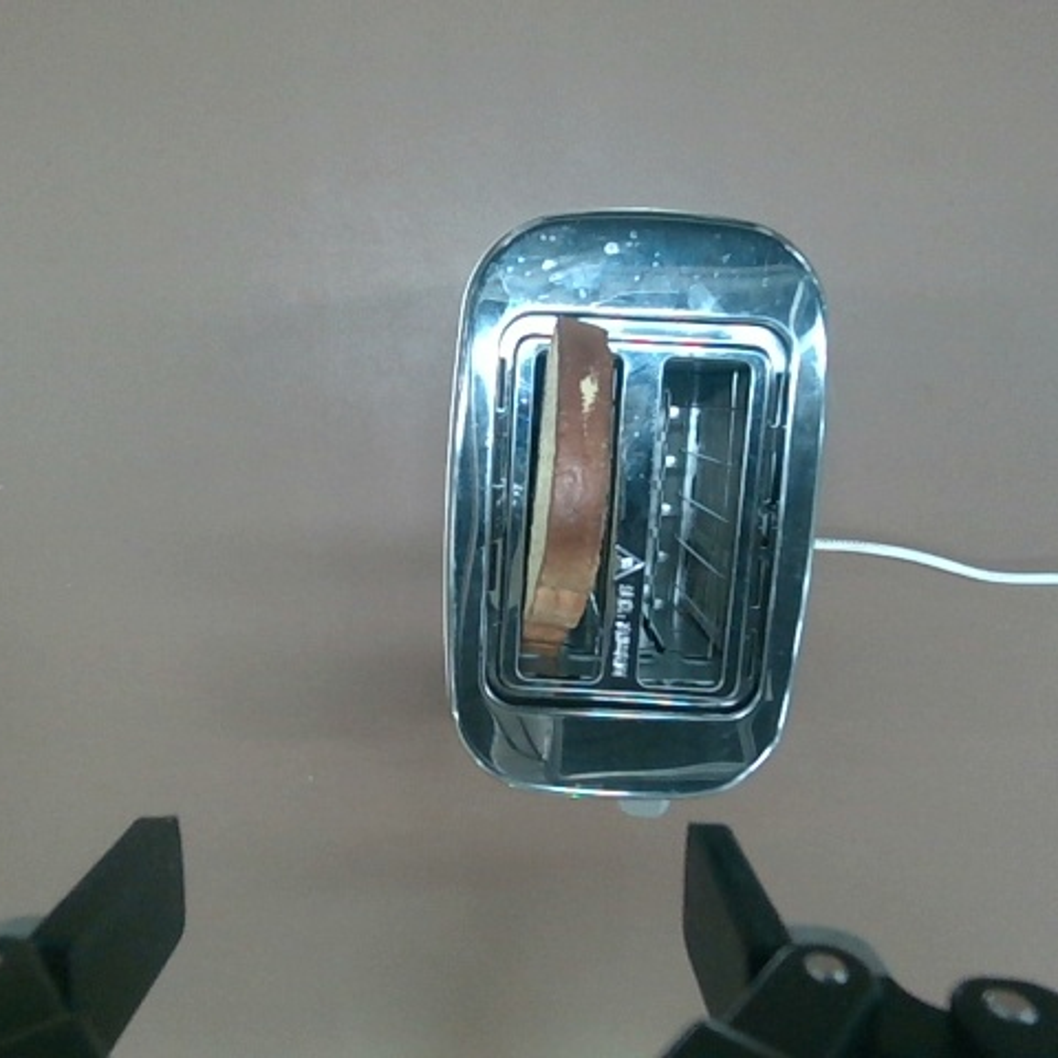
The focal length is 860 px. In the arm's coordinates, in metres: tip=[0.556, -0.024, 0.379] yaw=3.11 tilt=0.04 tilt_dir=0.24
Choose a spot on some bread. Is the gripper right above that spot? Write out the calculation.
Bread: pixel (563, 486)
Where the gripper would land: (488, 611)
Error right in the image ≈ 0.029 m
Error up in the image ≈ 0.059 m
Image right, in the arm's axes = (cos(yaw), sin(yaw)) = (cos(3.11), sin(3.11)) = (-1.000, 0.032)
Image up, in the arm's axes = (-sin(yaw), cos(yaw)) = (-0.032, -1.000)
Move = error right × image right + error up × image up = 0.029 × (-1.000, 0.032) + 0.059 × (-0.032, -1.000) = (-0.031, -0.058) m
Target = tip + move = (0.556, -0.024) + (-0.031, -0.058) = (0.525, -0.082) m
Length of the move = √((-0.031)² + (-0.058)²) = 0.066 m
Lined up (within 0.02 m)? 0.066 ≥ 0.02, so no
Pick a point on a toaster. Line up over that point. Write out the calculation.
Toaster: pixel (483, 552)
Where the gripper would land: (488, 611)
Error right in the image ≈ -0.002 m
Error up in the image ≈ 0.026 m
Image right, in the arm's axes = (cos(yaw), sin(yaw)) = (cos(3.11), sin(3.11)) = (-1.000, 0.032)
Image up, in the arm's axes = (-sin(yaw), cos(yaw)) = (-0.032, -1.000)
Move = error right × image right + error up × image up = -0.002 × (-1.000, 0.032) + 0.026 × (-0.032, -1.000) = (0.001, -0.026) m
Target = tip + move = (0.556, -0.024) + (0.001, -0.026) = (0.557, -0.050) m
Length of the move = √(0.001² + (-0.026)²) = 0.026 m
Already lined up (within 0.02 m)? 0.026 ≥ 0.02, so no
